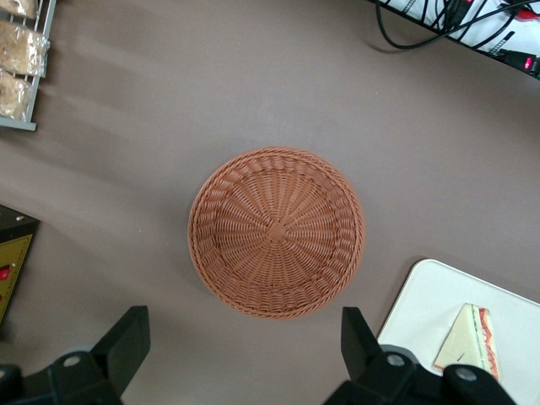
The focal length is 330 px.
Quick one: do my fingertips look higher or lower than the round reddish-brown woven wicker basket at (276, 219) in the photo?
Lower.
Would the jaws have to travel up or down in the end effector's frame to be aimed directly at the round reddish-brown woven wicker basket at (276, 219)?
Down.
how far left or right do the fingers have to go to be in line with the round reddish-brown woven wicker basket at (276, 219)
Right by 22 millimeters.
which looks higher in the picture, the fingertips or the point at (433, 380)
The fingertips.
